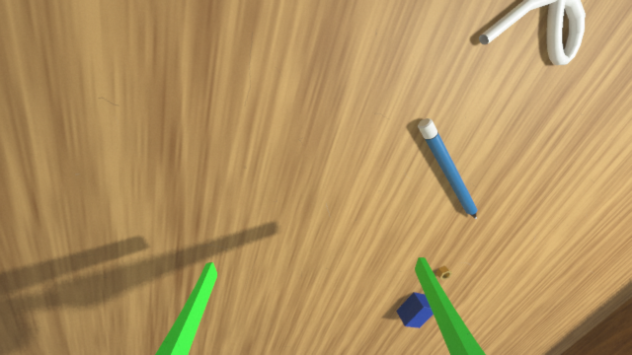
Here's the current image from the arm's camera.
lens-to-nut at column 443, row 273 distance (inches)	9.3
end effector lateral offset to the nut at column 443, row 273 (inches; positive means right)	+5.2
the pen at column 446, row 165 left or right of hand	right
the pen at column 446, row 165 along-axis offset from fingertips (inches)	2.6
the block at column 415, row 311 separation from fingertips (inches)	7.3
distance from fingertips to pixel column 48, row 151 (inches)	5.8
gripper-closest of pixel column 8, row 3 and pixel column 95, row 179	pixel column 95, row 179
